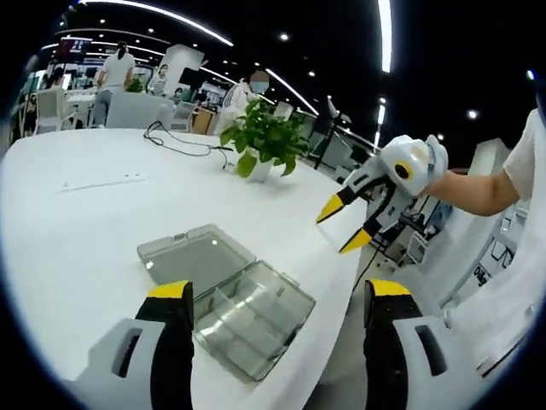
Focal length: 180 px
Estimate the camera's range to the spot at pixel (320,119).
Answer:
206.0 centimetres
Estimate the camera's range to the spot at pixel (153,216).
Answer:
30.6 centimetres
Estimate the camera's range to the spot at pixel (281,224).
Answer:
52.0 centimetres
Estimate the camera's range to the spot at pixel (401,129).
Answer:
376.0 centimetres
Estimate the camera's range to the spot at pixel (293,89).
Answer:
460.5 centimetres
Estimate the camera's range to the spot at pixel (155,284).
Answer:
19.5 centimetres
Range to the spot at pixel (293,136)?
Answer:
65.1 centimetres
Report the point-to-point distance between the spot at pixel (293,89) and the spot at pixel (293,136).
Answer:
509.6 centimetres
